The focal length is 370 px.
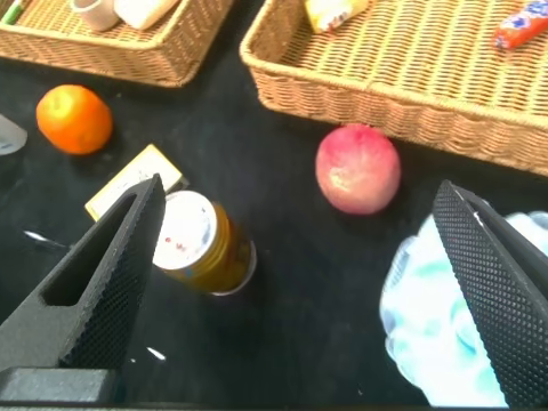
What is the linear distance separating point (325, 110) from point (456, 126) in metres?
0.118

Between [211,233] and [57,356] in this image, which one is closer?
[57,356]

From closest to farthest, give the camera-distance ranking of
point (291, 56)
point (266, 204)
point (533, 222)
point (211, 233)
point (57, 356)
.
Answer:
point (57, 356), point (533, 222), point (211, 233), point (266, 204), point (291, 56)

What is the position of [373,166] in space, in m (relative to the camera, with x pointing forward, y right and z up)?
(0.281, 0.075, 0.030)

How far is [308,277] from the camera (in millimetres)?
320

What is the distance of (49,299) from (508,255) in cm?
10.8

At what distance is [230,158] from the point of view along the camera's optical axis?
0.389m

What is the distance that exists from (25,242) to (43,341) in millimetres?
419

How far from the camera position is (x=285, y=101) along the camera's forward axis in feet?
1.230

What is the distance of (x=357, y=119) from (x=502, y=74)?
0.456 ft

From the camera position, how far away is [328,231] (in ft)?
1.087

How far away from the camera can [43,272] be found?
39.1 centimetres

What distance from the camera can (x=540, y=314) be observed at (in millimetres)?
78

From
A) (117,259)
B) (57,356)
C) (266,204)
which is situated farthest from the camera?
(266,204)

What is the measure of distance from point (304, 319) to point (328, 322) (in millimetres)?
20

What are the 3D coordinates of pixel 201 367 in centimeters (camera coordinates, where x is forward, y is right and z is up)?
(31.3, -6.2, -13.8)

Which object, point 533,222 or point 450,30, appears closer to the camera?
point 533,222

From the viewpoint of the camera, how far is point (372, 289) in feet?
0.993

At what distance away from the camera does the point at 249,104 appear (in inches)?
16.13

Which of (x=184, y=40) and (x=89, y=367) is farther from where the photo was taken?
(x=184, y=40)

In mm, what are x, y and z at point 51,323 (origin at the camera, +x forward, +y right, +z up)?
(71, -43, -23)

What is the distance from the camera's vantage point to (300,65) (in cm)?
40.5
